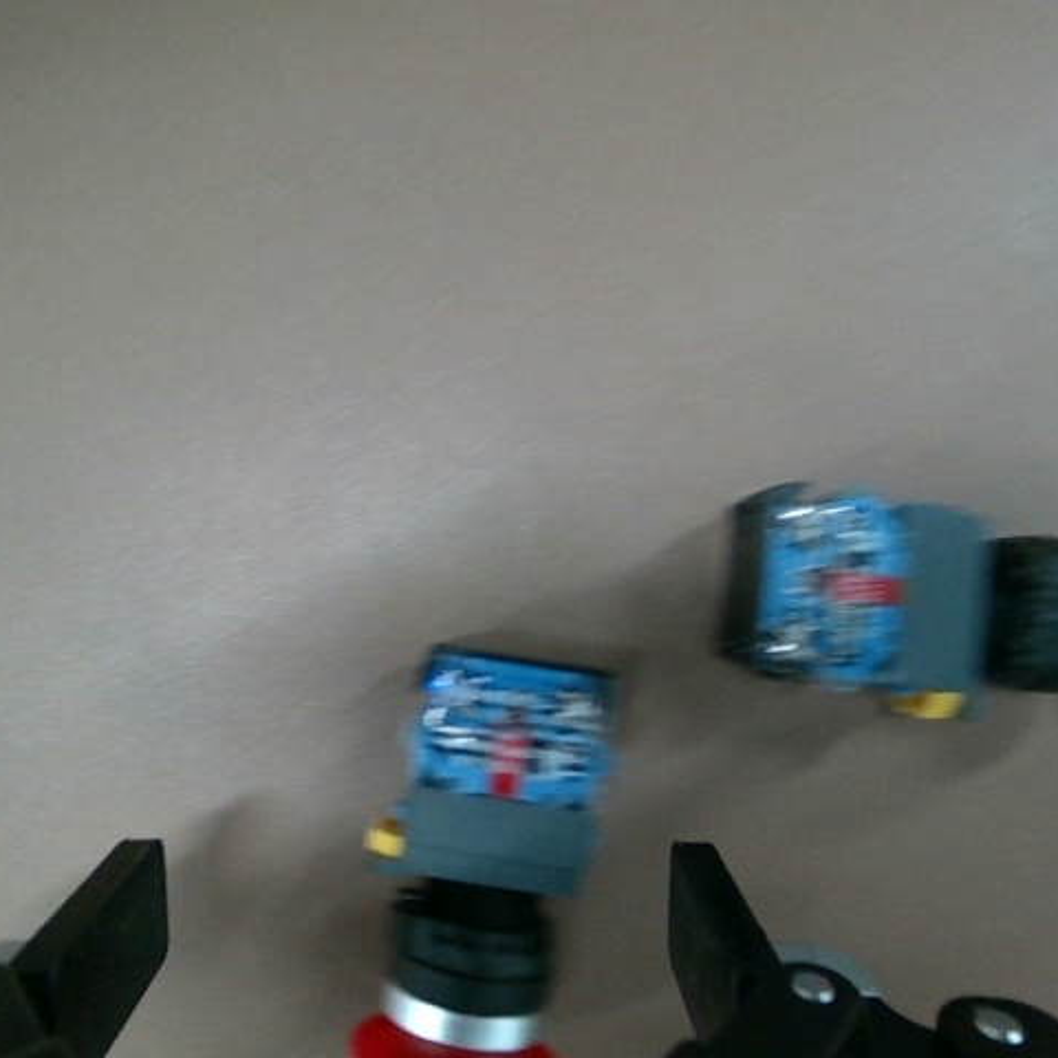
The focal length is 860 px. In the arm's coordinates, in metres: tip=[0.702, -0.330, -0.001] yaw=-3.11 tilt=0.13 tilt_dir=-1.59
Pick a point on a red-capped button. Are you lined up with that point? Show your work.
Red-capped button: at (503, 803)
Going straight down, the gripper lands at: (420, 861)
Error right in the image ≈ 0.015 m
Error up in the image ≈ 0.015 m
Image right, in the arm's axes = (cos(yaw), sin(yaw)) = (cos(-3.11), sin(-3.11)) = (-1.000, -0.032)
Image up, in the arm's axes = (-sin(yaw), cos(yaw)) = (0.032, -1.000)
Move = error right · image right + error up · image up = 0.015 · (-1.000, -0.032) + 0.015 · (0.032, -1.000) = (-0.015, -0.015) m
Goal = tip + move = (0.702, -0.330) + (-0.015, -0.015) = (0.687, -0.345) m
Distance to move = √((-0.015)² + (-0.015)²) = 0.021 m
Lined up (within 0.02 m)? 0.021 ≥ 0.02, so no
